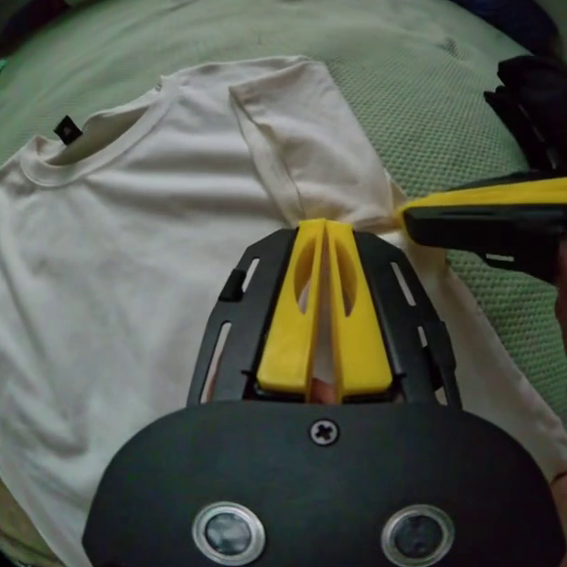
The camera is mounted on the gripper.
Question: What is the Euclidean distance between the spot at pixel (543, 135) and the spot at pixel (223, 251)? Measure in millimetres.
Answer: roughly 384mm

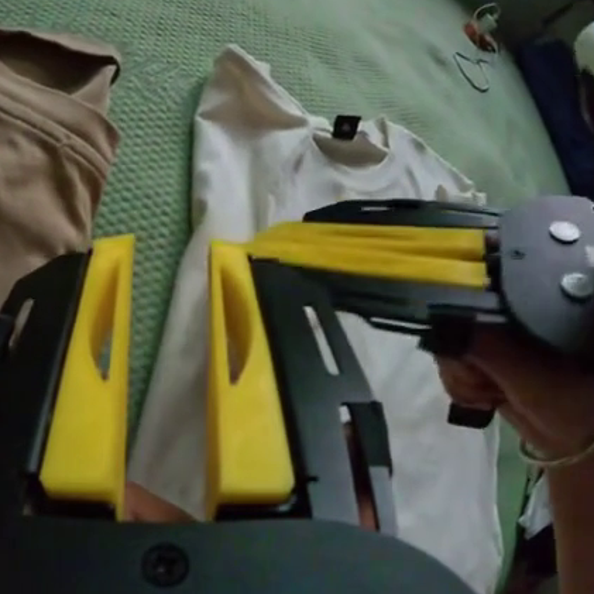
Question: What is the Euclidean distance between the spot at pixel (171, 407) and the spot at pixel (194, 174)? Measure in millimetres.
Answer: roughly 178mm

